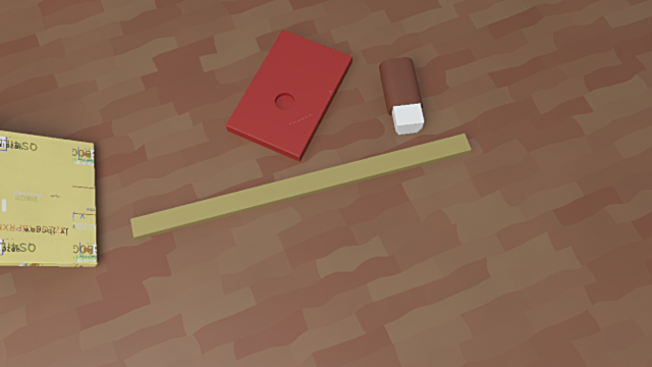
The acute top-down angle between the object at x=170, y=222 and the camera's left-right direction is 16°.
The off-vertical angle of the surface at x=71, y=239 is 53°.
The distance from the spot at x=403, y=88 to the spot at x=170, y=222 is 16.9 centimeters.
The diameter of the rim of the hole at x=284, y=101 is 1.3 centimeters.
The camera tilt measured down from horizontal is 68°.
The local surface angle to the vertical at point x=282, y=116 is 90°.
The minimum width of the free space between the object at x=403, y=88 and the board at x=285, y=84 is 1.9 centimeters.
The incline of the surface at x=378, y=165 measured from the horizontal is 0°.
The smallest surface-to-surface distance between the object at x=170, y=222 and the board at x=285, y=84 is 1.1 centimeters.
